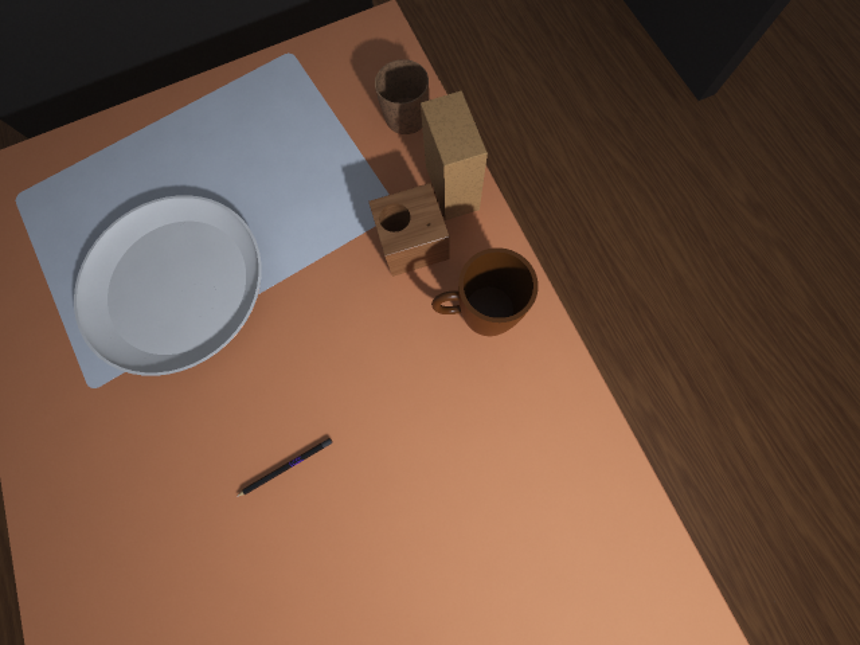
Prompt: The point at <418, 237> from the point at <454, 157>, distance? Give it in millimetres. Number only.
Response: 92

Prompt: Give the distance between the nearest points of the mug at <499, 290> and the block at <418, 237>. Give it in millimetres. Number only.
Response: 45

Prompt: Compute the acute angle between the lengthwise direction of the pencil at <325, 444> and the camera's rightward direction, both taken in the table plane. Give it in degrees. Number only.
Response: 30

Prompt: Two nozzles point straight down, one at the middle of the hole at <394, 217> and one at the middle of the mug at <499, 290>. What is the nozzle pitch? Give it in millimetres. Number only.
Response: 145

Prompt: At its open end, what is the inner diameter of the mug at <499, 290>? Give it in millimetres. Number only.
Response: 70

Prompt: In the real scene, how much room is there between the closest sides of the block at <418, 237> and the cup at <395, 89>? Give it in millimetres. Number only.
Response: 120

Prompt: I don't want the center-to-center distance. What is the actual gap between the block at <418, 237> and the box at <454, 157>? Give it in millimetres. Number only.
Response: 11

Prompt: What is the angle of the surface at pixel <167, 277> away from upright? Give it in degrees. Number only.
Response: 90

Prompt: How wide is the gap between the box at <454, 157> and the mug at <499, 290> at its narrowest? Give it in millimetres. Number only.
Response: 94

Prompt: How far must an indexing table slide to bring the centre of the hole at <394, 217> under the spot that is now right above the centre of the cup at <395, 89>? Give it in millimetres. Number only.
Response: 195

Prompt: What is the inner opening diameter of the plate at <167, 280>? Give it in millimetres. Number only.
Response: 232

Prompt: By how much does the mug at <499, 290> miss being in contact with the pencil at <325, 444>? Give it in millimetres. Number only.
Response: 190

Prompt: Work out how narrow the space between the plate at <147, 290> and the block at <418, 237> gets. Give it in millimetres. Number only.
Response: 151

